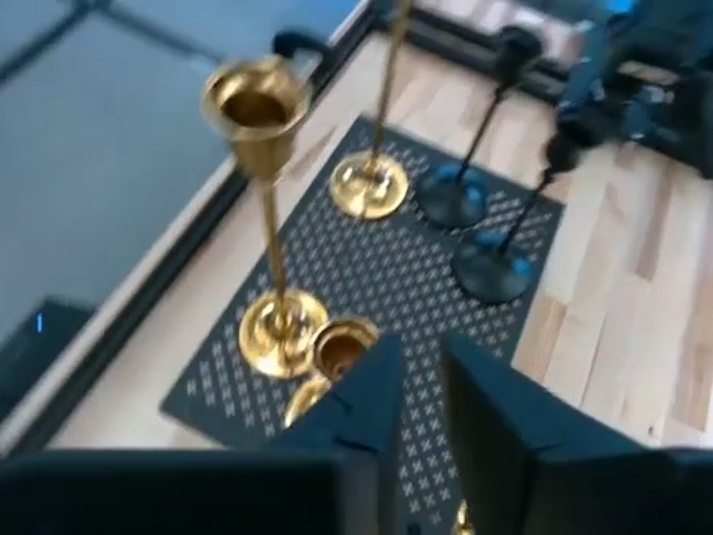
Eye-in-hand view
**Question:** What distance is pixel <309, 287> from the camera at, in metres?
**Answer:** 0.391 m

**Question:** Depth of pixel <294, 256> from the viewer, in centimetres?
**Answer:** 40.3 cm

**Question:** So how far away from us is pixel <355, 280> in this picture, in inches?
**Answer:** 15.7 in

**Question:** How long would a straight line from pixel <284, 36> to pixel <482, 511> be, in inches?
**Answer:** 28.3 in

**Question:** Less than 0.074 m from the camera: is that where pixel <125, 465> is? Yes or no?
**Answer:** Yes

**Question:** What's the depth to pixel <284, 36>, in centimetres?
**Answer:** 68.3 cm

